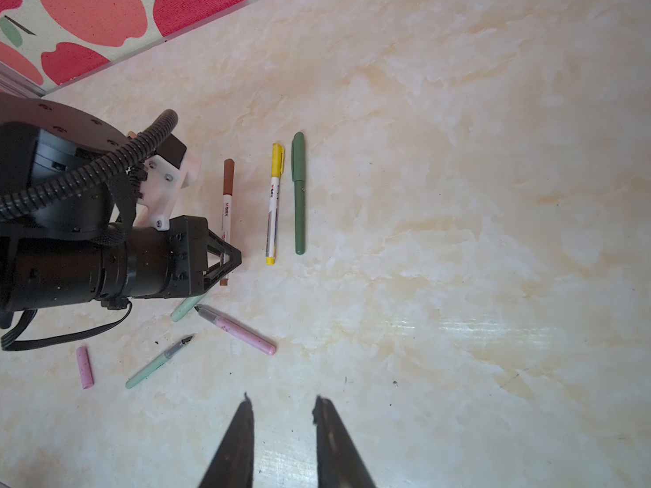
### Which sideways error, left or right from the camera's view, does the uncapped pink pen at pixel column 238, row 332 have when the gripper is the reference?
left

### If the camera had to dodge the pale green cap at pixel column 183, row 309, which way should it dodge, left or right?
right

